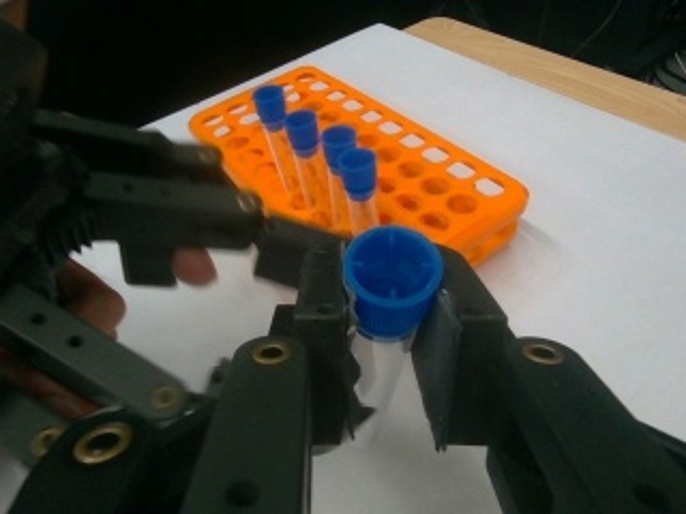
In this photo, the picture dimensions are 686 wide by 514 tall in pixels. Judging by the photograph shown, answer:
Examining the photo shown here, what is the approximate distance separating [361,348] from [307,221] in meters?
0.18

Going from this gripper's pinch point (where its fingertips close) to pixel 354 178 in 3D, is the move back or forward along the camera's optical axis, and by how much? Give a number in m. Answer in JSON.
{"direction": "forward", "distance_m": 0.084}

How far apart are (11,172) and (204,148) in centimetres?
5.3

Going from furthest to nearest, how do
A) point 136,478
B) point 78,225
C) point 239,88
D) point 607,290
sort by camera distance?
point 239,88
point 607,290
point 78,225
point 136,478

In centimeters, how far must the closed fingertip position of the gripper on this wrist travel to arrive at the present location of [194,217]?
6.1

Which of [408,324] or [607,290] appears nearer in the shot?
[408,324]

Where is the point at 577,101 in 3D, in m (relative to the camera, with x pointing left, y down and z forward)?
(-0.204, -0.135, 0.408)

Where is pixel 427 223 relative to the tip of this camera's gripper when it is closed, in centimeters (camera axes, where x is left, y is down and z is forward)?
(-4.2, -2.5, 15.5)

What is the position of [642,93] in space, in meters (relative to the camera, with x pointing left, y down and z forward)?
(-0.280, -0.154, 0.439)

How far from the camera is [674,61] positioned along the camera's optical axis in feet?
5.21

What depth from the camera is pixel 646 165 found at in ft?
1.12

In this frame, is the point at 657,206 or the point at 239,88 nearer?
the point at 657,206

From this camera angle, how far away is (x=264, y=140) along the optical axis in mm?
340

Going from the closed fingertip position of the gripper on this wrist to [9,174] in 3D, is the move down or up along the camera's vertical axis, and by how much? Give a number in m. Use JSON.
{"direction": "up", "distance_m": 0.029}

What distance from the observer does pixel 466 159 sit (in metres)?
0.29

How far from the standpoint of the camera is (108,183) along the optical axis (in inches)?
5.11

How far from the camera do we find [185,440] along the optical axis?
6.1cm

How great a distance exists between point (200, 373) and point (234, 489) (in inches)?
9.38

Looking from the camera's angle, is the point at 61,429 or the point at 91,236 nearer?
the point at 61,429

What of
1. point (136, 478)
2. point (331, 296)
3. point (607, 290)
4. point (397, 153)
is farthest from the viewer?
point (397, 153)

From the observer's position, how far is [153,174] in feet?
0.47

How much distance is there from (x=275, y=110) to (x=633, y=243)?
0.24m

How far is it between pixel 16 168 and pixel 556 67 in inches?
20.09

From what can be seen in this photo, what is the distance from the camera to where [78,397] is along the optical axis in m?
0.10

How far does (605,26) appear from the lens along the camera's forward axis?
132.2 centimetres

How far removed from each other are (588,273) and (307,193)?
6.94 inches

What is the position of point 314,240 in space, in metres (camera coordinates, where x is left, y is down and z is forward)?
(0.009, -0.005, 0.144)
